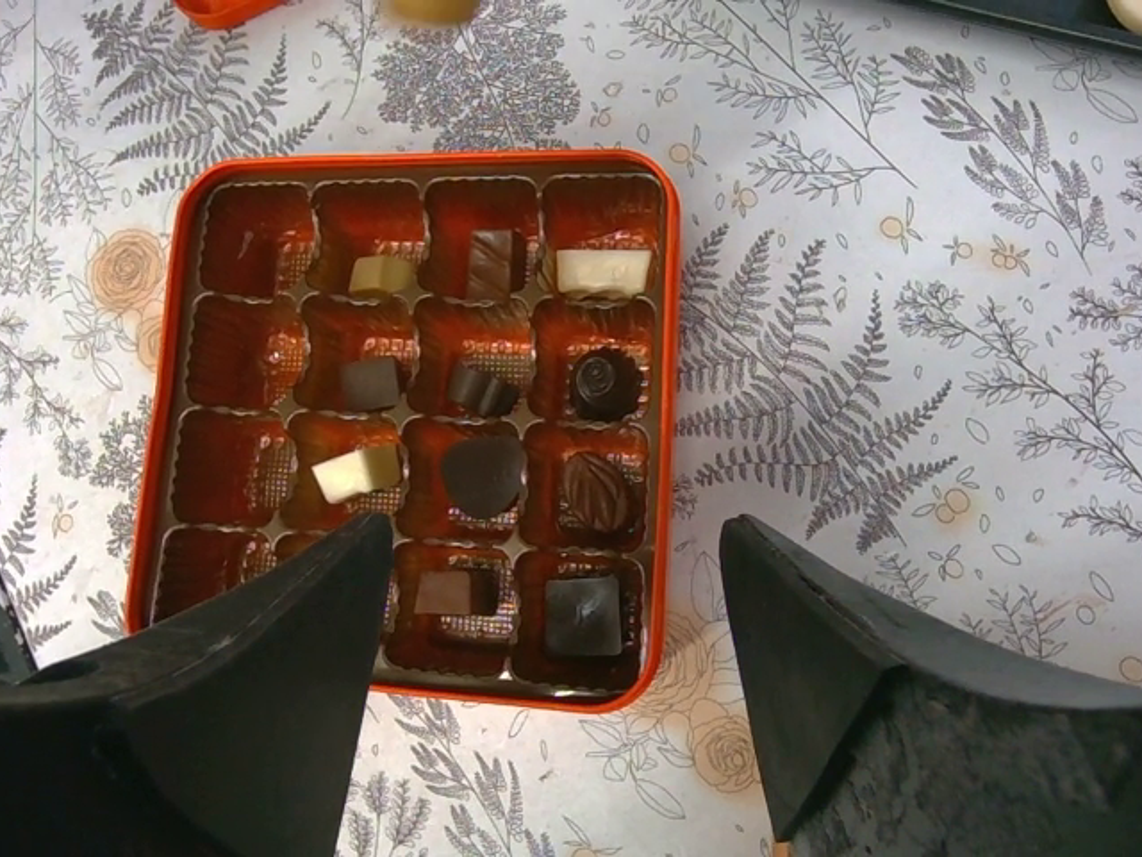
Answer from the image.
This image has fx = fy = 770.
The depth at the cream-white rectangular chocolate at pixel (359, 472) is 280 mm.
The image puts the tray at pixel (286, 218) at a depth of 308 mm.
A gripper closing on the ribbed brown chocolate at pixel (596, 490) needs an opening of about 23 mm.
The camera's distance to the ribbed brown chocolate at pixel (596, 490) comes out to 286 mm.
